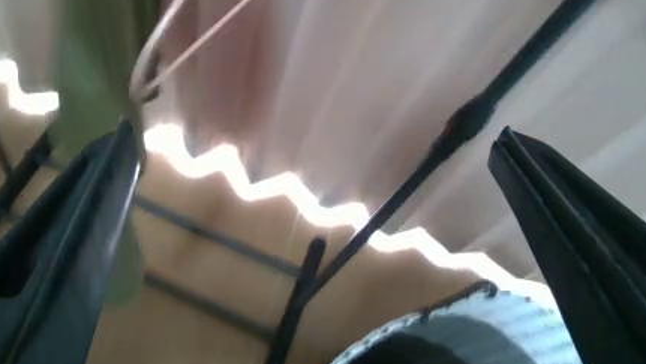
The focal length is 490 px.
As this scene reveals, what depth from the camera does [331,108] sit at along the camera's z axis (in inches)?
41.24

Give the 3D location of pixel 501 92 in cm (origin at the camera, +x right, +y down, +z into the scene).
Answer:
(16.6, -8.5, 46.6)

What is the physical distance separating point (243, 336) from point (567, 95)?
78.8 centimetres

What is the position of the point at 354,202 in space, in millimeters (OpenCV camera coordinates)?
(78, 52, 1259)

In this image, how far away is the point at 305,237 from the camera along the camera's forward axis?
1183mm

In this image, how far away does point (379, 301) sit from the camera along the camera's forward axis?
1.188 m

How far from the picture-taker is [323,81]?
0.979 m

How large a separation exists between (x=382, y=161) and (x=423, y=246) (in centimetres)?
26.2

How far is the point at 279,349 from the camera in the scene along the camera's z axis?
41.55 inches

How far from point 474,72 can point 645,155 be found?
1.095 feet

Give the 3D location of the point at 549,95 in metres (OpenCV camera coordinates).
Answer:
(0.401, -0.156, 0.892)

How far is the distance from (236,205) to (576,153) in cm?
72.4

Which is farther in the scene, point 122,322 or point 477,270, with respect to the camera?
point 477,270

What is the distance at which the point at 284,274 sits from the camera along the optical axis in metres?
1.122

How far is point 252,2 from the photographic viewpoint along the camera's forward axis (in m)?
0.822

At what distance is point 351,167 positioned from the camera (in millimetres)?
1225

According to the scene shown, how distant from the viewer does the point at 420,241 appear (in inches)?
50.45

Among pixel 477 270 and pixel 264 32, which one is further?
pixel 477 270

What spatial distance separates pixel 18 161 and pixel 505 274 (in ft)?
4.086

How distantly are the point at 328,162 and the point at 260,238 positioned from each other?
0.856 feet
